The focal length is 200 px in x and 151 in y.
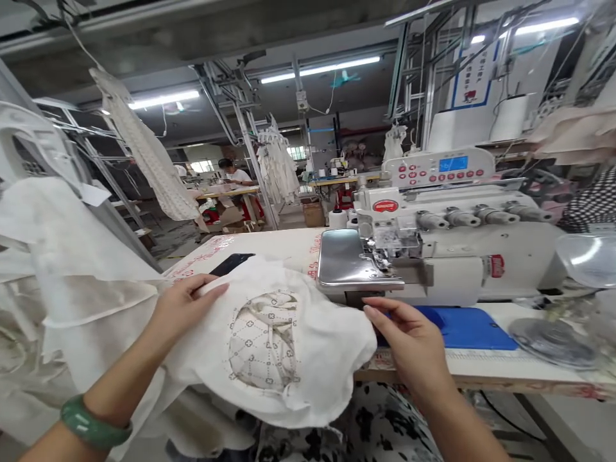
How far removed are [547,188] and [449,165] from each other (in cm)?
12.6

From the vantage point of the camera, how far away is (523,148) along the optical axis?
45.3 cm

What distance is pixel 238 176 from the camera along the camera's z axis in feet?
9.31

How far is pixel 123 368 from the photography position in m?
0.19

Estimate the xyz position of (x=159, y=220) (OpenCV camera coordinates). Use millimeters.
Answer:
(-3078, -288, 4004)

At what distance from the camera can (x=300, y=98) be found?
6.069 ft

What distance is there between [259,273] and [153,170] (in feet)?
3.97

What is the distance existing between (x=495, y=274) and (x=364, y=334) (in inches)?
9.45

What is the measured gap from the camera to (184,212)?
1.20m

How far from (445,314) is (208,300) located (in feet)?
1.14

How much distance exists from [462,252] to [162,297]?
1.333 ft

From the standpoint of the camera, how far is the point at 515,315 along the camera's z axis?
296 millimetres

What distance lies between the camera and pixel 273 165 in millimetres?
2529

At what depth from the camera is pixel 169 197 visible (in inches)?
45.38

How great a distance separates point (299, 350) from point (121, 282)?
10.46 inches

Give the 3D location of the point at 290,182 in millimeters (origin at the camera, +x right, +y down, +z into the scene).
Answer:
(-229, -822, 2514)

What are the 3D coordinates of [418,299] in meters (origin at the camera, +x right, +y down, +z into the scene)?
(0.165, 0.136, 0.311)

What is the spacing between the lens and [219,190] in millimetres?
2279
